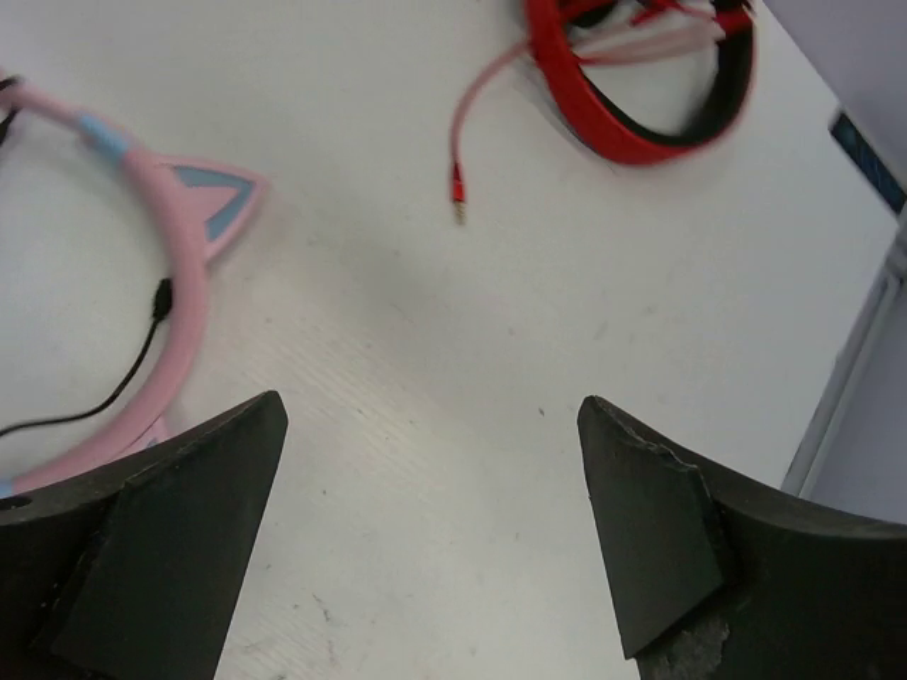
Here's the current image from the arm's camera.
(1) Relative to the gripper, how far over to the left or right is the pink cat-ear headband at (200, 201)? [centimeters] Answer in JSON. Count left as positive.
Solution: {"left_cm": 11.4}
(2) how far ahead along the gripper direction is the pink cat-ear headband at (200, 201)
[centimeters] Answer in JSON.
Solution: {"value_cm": 13.5}
